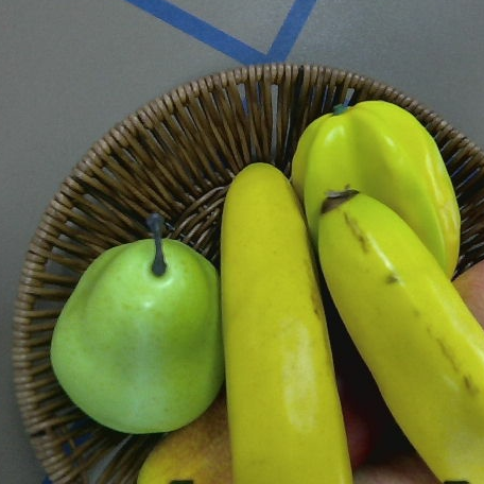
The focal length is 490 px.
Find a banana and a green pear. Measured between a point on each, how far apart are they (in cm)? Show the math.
Banana: pixel (468, 415), depth: about 15.1 cm
Green pear: pixel (138, 353), depth: about 16.6 cm
Gap across the image: about 10.7 cm
Depth gap = 16.6 - 15.1 = 1.5 cm
Straight-line distance = sqrt(gap across the image^2 + depth gap^2) = sqrt(10.7^2 + 1.5^2) = 10.8 cm
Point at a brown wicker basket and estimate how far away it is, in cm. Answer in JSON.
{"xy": [169, 160], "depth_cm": 22.7}
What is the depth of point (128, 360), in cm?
16.7
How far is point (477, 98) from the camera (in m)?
0.27
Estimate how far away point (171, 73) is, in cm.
25.1
